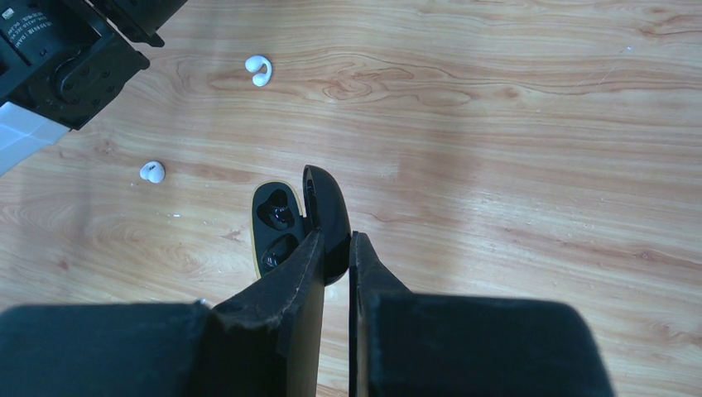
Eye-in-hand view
Query: what's the real distance point [89, 231] to point [41, 269]
1. 21 cm
2. 11 cm
3. 42 cm
Result: 2. 11 cm
Query: what's the real distance point [365, 81] to point [573, 205]
1. 13 cm
2. 20 cm
Result: 2. 20 cm
Query: what's the real distance point [652, 360] to point [207, 178]
1. 42 cm
2. 22 cm
Result: 1. 42 cm
Query: which of point [573, 205] and point [89, 231] does the camera see from farther away
1. point [573, 205]
2. point [89, 231]
Result: 2. point [89, 231]
Query: Pick the farther one: point [652, 360] or point [207, 178].
1. point [652, 360]
2. point [207, 178]
Result: 2. point [207, 178]
Query: Hey, which is nearer the camera, point [41, 269] or point [262, 170]?
1. point [262, 170]
2. point [41, 269]
Result: 1. point [262, 170]
Query: depth of point [365, 81]
1. 32 cm
2. 20 cm
Result: 1. 32 cm
